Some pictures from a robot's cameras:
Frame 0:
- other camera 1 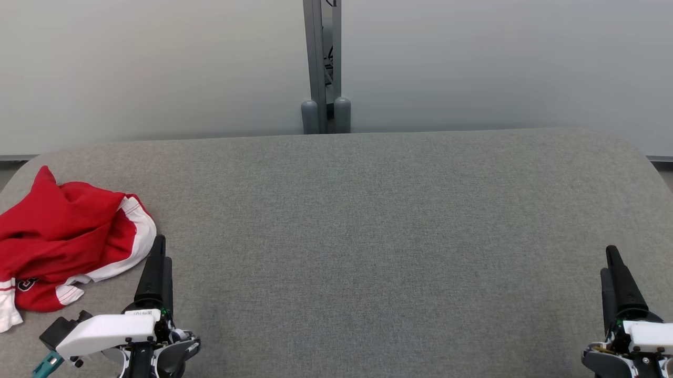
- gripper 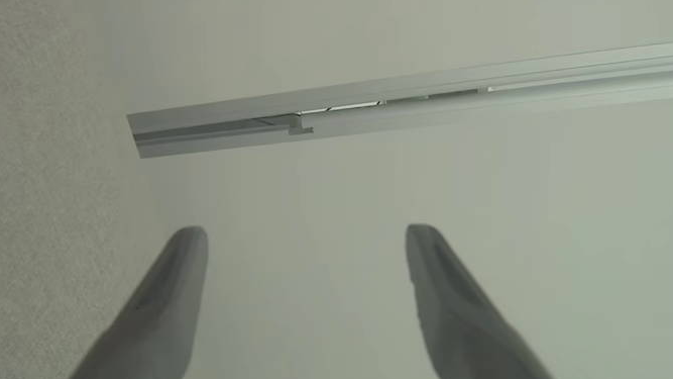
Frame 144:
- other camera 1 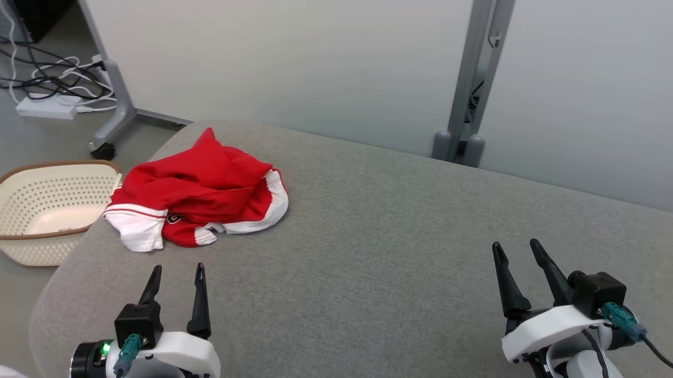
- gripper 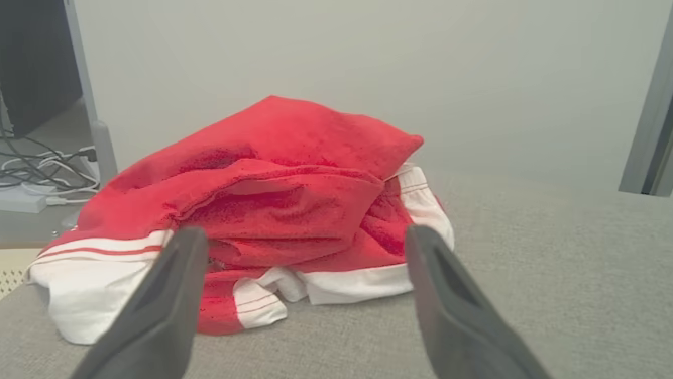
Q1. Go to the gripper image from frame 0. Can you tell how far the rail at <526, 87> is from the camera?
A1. 693mm

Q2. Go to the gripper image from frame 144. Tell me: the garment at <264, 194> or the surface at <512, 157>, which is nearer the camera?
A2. The garment at <264, 194>

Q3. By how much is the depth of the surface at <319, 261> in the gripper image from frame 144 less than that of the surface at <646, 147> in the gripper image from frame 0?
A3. 439mm

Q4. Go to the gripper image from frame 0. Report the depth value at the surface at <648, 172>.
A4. 747mm

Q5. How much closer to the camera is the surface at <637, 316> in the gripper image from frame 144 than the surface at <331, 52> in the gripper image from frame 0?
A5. 359mm

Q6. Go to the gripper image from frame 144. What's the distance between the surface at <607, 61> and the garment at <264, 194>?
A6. 594mm

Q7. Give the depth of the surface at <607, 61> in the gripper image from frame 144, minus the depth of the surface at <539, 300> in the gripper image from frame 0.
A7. -164mm

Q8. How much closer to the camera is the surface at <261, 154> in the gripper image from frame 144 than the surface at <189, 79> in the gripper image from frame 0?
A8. 360mm

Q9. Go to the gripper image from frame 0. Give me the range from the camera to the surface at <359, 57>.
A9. 652mm

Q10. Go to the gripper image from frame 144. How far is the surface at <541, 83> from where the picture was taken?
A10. 706mm

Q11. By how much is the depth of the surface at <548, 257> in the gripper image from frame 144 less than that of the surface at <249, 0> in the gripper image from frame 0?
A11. 267mm

